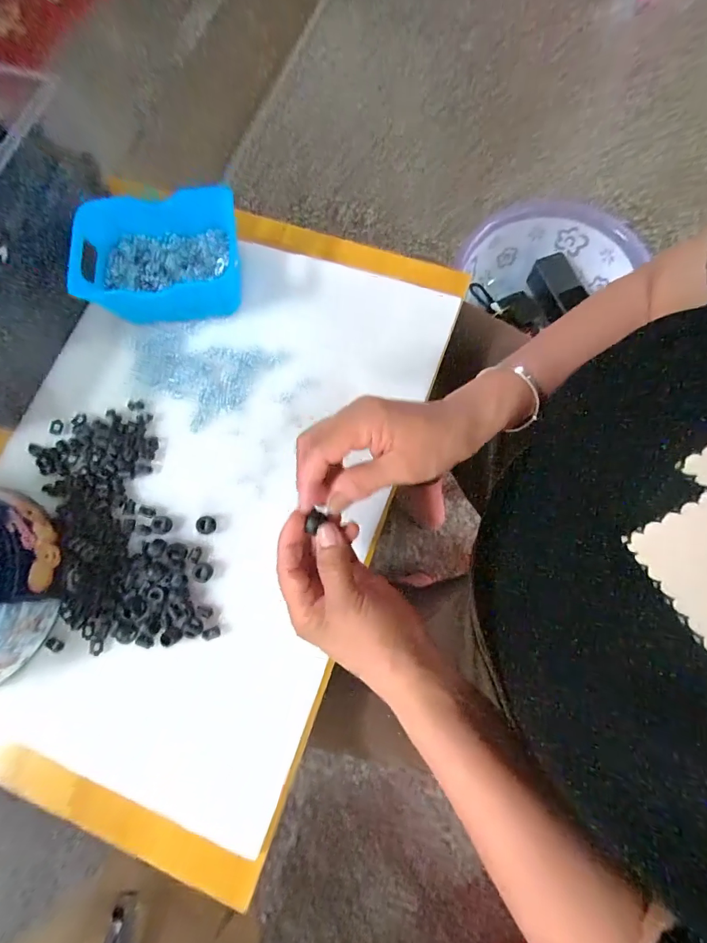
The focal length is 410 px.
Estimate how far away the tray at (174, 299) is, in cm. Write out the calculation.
Edges: (69, 256), (240, 257)
True span ≈ 16.6 cm
Span in the image = √((240 - 69)² + (257 - 256)²) = 171 px
Depth = focal length × true span / span in the image = 410 × 16.6 / 171 = 39.8 cm
